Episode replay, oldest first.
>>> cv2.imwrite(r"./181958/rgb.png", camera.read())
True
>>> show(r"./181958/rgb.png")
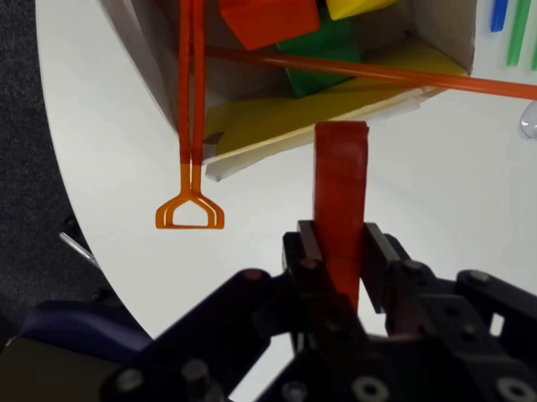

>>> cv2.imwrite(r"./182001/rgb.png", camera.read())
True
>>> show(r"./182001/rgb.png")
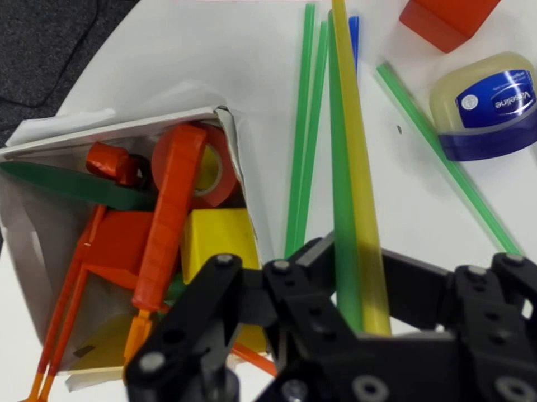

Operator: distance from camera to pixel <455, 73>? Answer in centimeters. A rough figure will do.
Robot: Approx. 29 centimetres.
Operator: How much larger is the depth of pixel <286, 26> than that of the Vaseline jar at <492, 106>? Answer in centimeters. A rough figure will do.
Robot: Approx. 5 centimetres.
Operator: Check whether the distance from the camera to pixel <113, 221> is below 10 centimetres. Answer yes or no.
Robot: No.
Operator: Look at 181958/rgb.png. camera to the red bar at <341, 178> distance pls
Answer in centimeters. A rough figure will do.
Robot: Approx. 15 centimetres.
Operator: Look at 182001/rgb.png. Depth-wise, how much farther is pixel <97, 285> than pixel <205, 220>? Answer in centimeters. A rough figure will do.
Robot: Approx. 9 centimetres.
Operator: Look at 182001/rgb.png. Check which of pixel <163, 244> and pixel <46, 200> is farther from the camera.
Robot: Pixel <46, 200>.
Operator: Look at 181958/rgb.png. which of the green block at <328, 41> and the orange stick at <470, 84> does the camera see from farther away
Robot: The green block.
